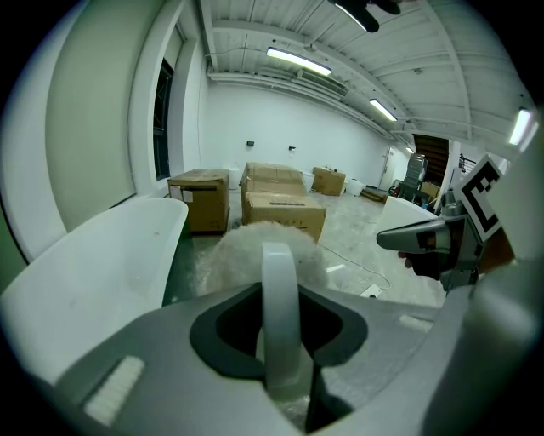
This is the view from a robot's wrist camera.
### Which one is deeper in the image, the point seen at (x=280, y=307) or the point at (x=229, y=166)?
the point at (x=229, y=166)

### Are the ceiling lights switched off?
No, the ceiling lights are glowing.

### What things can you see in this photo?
There are cardboard boxes, white curved surfaces, a pale fluffy-looking object, long ceiling lights, a black-and-white square marker and parts of grey and black robotic equipment.

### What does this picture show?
It is a wide-angle view past a grey and black gripper into a white industrial-looking room, with cardboard boxes on the floor and another robotic device with a black-and-white marker on the right.

